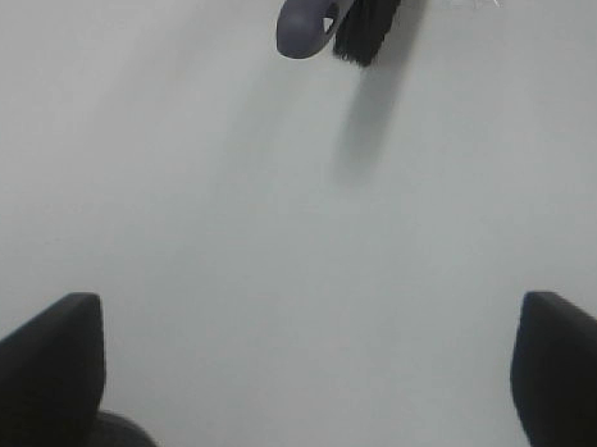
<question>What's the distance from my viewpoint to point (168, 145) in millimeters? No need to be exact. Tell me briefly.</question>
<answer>445 millimeters from the camera.</answer>
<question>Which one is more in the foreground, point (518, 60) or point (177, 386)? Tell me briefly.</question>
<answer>point (177, 386)</answer>
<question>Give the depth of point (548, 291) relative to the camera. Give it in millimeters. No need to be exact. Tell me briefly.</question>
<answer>I'd estimate 385 millimeters.</answer>
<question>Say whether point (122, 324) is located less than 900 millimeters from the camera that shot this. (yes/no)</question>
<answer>Yes</answer>
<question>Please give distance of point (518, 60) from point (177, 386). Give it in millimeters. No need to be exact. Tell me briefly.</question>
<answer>About 354 millimeters apart.</answer>
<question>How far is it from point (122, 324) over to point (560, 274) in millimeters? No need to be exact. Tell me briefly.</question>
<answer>About 260 millimeters apart.</answer>
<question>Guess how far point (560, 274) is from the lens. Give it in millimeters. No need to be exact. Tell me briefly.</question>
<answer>391 millimeters.</answer>
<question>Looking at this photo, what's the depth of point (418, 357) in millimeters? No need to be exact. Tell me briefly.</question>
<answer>Roughly 361 millimeters.</answer>
